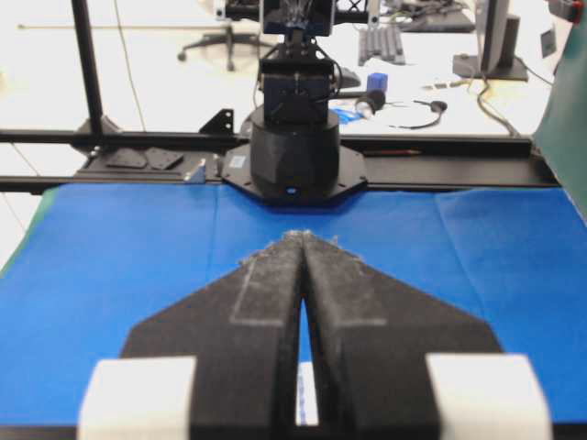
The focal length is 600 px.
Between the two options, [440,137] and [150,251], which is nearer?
[150,251]

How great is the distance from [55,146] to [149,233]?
364 mm

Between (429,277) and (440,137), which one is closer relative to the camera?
(429,277)

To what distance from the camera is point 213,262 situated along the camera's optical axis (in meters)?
0.66

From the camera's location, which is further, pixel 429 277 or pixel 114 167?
pixel 114 167

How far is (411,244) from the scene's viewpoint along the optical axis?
2.300 feet

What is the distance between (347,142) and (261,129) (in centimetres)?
21.5

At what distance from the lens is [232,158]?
84.8 centimetres

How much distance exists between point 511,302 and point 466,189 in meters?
0.26

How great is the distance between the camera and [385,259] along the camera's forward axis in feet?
2.21

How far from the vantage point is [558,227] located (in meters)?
0.73

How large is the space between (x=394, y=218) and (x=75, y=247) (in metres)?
0.39

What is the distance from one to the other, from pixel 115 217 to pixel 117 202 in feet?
0.13

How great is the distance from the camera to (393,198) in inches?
31.28

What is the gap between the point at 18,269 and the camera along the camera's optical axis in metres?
0.65

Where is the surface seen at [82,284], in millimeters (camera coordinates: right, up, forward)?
(-219, -59, 628)

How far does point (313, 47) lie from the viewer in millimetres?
682

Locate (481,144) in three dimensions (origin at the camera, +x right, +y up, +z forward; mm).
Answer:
(294, 129, 912)

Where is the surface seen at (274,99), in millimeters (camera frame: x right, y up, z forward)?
(-18, 154, 712)

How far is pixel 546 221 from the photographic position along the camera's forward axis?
747 millimetres

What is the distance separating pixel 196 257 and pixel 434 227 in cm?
29.0
